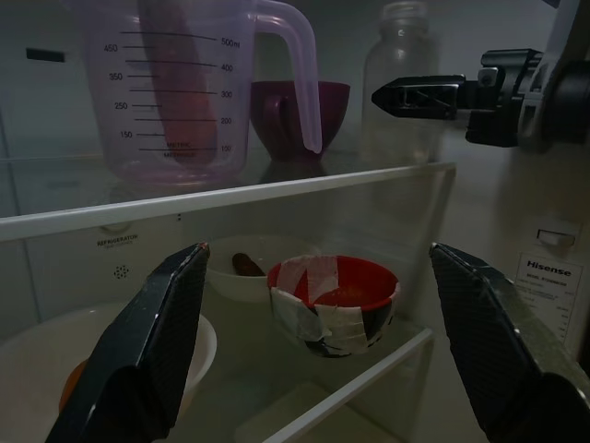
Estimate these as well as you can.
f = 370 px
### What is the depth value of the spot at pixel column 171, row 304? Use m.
Somewhere near 0.076 metres.

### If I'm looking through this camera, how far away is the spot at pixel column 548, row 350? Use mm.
It's roughly 65 millimetres from the lens.

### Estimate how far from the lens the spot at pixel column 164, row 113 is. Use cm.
Estimated at 19.8 centimetres.

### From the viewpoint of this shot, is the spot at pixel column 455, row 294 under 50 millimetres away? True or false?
False

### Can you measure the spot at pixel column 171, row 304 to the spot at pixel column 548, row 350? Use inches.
The distance is about 2.8 inches.

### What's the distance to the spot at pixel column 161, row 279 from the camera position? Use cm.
Roughly 8.1 centimetres from the viewpoint.

